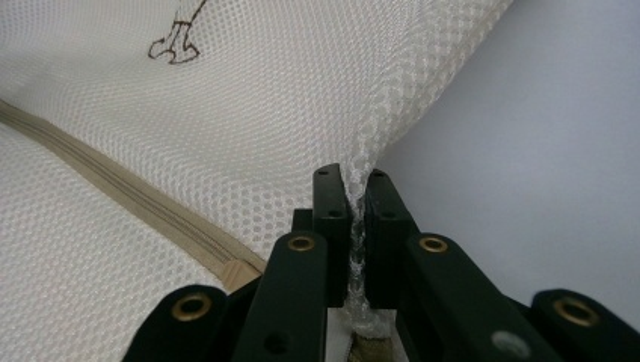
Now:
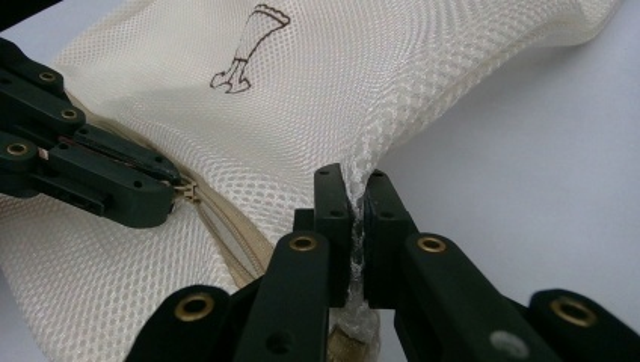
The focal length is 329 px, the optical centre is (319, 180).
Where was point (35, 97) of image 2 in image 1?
moved
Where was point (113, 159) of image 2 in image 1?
moved
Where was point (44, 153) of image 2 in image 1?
moved
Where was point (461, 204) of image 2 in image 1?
[438, 148]
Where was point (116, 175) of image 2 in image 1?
moved
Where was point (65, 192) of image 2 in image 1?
moved
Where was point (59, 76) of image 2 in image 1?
moved
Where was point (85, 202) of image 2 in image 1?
moved
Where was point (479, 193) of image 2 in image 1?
[457, 134]
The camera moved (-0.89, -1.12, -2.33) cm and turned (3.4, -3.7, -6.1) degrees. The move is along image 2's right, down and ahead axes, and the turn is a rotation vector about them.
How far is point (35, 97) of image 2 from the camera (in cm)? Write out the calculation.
Same point in image 1: it moved, so can't triangulate
Depth ≈ 12.5 cm
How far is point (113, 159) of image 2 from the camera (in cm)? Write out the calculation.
Same point in image 1: it moved, so can't triangulate
Depth ≈ 10.4 cm
